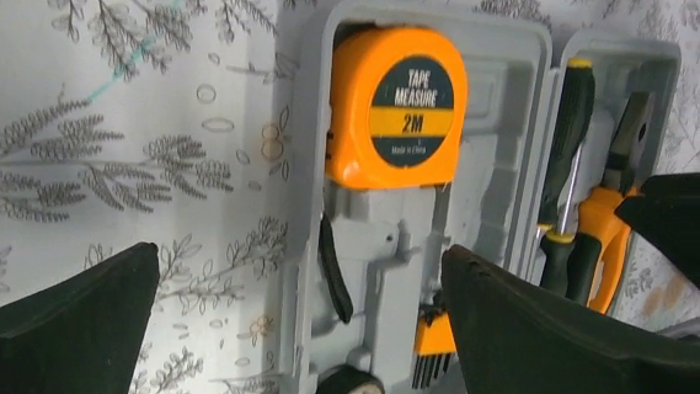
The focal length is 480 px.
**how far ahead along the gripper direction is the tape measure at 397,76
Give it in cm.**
5.2 centimetres.

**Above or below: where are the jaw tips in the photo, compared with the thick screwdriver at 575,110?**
Below.

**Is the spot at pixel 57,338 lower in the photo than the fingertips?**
Yes.

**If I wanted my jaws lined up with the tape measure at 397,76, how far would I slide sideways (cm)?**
Right: 3.4 centimetres.

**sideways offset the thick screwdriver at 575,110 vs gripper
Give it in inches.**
Right: 5.0 inches.

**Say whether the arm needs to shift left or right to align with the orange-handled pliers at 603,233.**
Right.

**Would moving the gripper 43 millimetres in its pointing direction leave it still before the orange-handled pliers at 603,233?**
Yes.

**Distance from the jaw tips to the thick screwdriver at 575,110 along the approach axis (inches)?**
3.5 inches.

